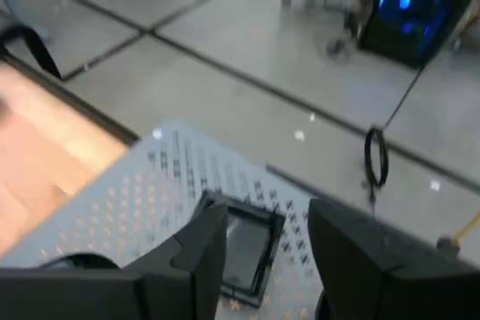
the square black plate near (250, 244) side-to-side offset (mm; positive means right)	-2
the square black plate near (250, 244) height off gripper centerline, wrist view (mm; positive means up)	-64
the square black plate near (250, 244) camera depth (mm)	192
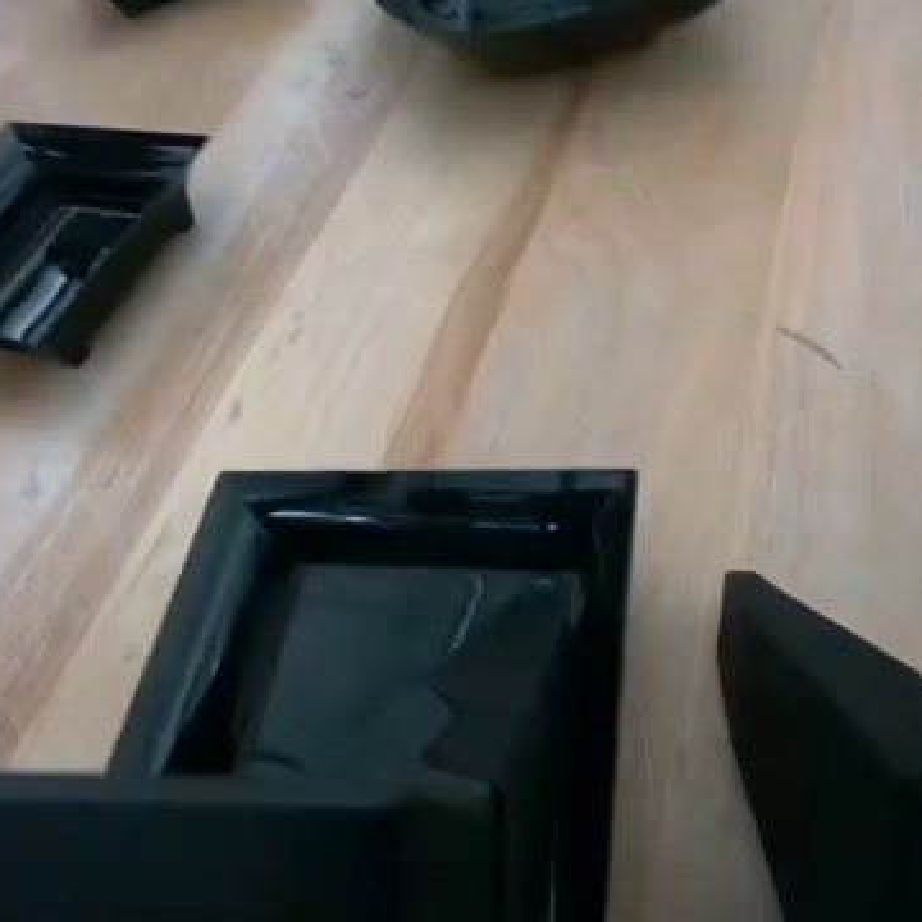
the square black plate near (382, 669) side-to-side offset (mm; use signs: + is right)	-33
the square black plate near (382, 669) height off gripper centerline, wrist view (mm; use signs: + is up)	-8
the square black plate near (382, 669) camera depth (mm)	109
